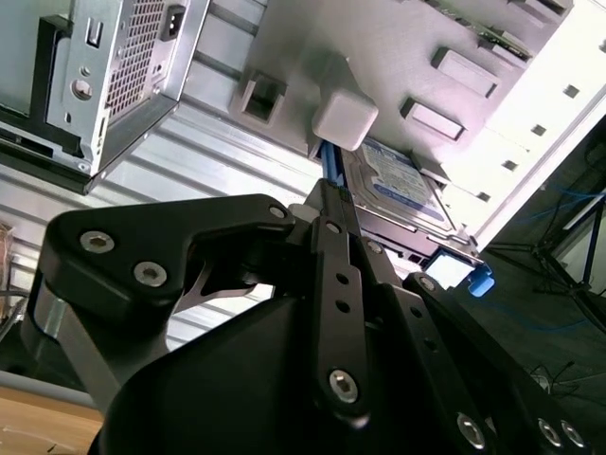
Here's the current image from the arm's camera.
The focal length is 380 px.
<question>am i right that the point at (575,135) is further from camera than the point at (353,85)
(yes/no)</question>
<answer>yes</answer>
<question>Looking at this photo, what's the depth of the point at (261,56)? Measure in metres. Number only.</question>
<answer>0.316</answer>
<question>Tell me the distance between the camera and the point at (95,86). Measure in metres. Number only.</question>
<answer>0.168</answer>
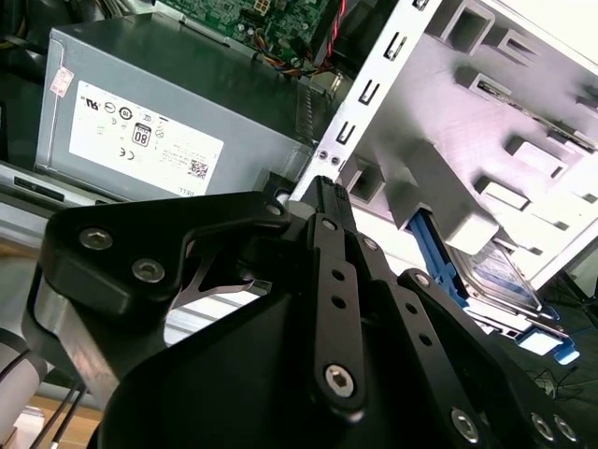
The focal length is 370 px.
<question>am i right that the point at (137,79) is further from camera than the point at (54,222)
(yes/no)</question>
<answer>yes</answer>
<question>Looking at this photo, what's the depth of the point at (88,344)? Measure in metres. Number only.</question>
<answer>0.069</answer>
<question>Tell me the distance between the camera and the point at (78,266). Measure in metres. Number only.</question>
<answer>0.069</answer>
